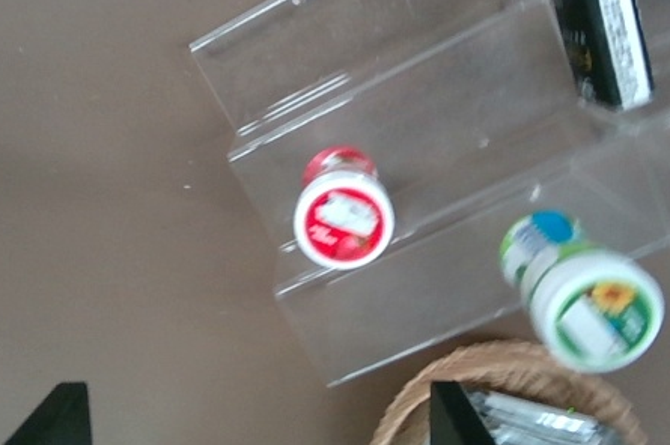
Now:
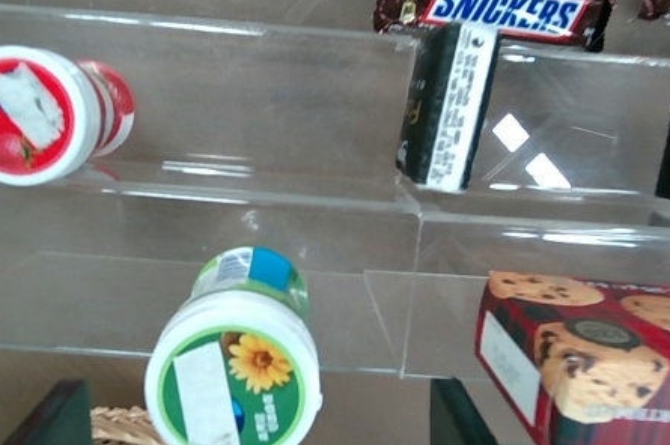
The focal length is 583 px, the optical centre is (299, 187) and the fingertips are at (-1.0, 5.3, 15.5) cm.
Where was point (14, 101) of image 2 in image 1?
[338, 217]
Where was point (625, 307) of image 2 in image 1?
out of view
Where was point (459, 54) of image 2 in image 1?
[605, 7]
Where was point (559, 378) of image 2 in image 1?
out of view
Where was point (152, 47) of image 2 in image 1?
[360, 114]
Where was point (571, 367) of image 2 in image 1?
out of view
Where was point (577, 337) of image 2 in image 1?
out of view
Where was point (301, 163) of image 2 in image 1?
[507, 130]
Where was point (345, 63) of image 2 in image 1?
[500, 44]
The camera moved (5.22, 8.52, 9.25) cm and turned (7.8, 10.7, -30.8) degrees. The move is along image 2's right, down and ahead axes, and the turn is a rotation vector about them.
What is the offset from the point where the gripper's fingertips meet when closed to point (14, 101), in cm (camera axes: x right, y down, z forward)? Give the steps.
Same point in image 1: (338, 217)
Lens distortion: small
Corrected for the turn = (338, 217) rotated by (-7.8, -10.7, 30.8) degrees = (191, 282)
Parallax in y = 282 - 101 = 181 px
Pixels from centre = 282 - 187 = 95 px
Depth = (focal length * move down - pixels from centre * move ahead) / parallax = (583 * 8.52 - 95 * 9.25) / 181 = (4967.16 - 878.75) / 181 = 4088.41 / 181 = 22.6 cm
Right of the camera: about -11.2 cm
Down from the camera: about -3.4 cm
From the fingertips = (right, down, depth) - fingertips = (-11.2, -3.4, 22.6) - (-1.0, 5.3, 15.5) = (-10.2, -8.7, 7.1) cm
Would the fingertips close on that exact spot? no
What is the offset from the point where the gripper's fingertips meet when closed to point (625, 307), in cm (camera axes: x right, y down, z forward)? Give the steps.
Same point in image 1: out of view, so can't triangulate
Depth by eye: about 22.5 cm
Right of the camera: about 12.8 cm
Down from the camera: about 4.7 cm
From the fingertips = (right, down, depth) - fingertips = (12.8, 4.7, 22.5) - (-1.0, 5.3, 15.5) = (13.8, -0.6, 7.0) cm
Would the fingertips close on that exact spot? no
